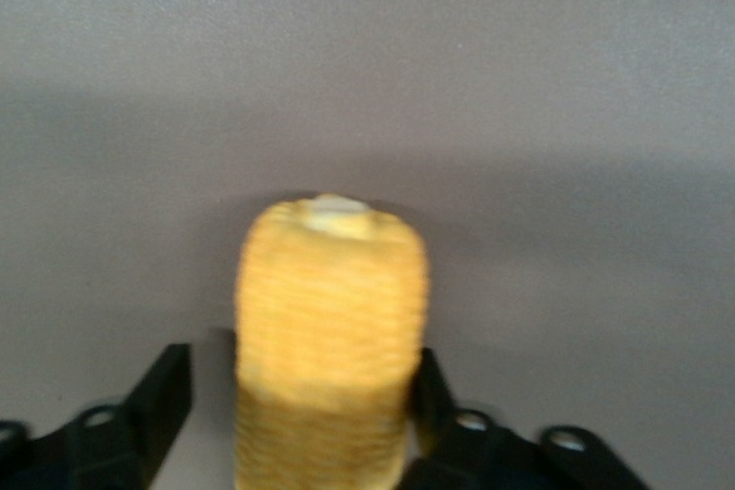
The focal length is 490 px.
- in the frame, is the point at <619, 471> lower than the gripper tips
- yes
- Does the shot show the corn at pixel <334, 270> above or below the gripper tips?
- above
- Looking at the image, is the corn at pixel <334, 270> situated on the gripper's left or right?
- right
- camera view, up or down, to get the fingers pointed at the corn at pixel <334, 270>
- up
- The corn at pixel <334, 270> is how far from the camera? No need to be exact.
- 115 mm
